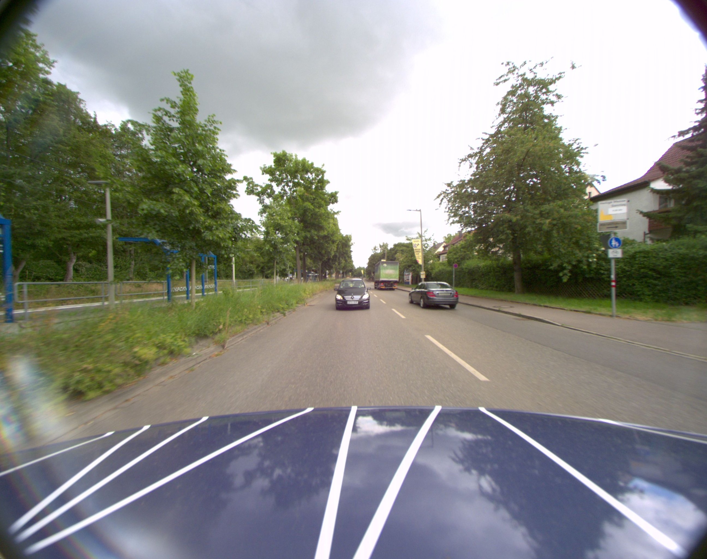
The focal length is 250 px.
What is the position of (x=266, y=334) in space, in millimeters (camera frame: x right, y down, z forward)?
(-2845, 1660, 7960)

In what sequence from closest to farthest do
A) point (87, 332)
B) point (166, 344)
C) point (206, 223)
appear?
point (87, 332) < point (166, 344) < point (206, 223)

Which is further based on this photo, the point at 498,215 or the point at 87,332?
the point at 498,215

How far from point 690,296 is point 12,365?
1908 centimetres

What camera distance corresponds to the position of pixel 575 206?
1288 cm

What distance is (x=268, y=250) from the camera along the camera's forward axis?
50.0 ft

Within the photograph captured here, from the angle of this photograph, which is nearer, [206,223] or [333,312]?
[206,223]

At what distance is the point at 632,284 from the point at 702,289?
75.6 inches

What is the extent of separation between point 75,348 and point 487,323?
10606 millimetres

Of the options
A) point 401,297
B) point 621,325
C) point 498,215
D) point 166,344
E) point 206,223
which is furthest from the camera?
point 401,297

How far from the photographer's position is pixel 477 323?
30.7 feet

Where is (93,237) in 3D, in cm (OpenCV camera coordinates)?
(-1822, -313, 1728)

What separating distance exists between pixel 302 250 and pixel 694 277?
2648 centimetres

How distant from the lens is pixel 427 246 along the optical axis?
135 feet

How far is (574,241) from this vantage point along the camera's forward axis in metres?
12.7

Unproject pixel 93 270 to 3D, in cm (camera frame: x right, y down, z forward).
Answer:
(-2088, -94, 1982)

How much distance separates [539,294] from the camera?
1737cm

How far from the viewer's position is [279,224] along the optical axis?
51.1 feet

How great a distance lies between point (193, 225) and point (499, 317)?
11938mm

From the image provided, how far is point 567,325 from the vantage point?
8489mm

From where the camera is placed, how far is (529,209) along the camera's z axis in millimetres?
12555

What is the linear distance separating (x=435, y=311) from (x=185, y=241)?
10916 millimetres

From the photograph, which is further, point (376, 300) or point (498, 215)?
point (376, 300)
